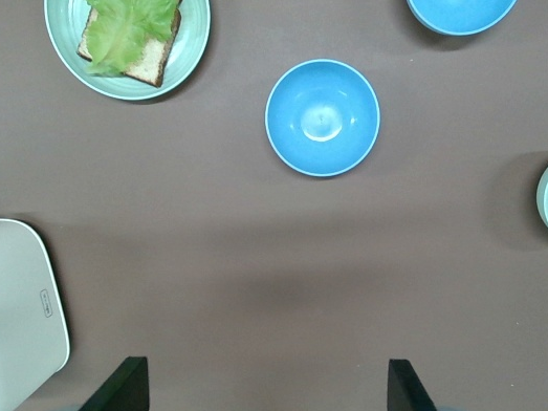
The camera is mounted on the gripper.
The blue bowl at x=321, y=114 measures 13 centimetres across.
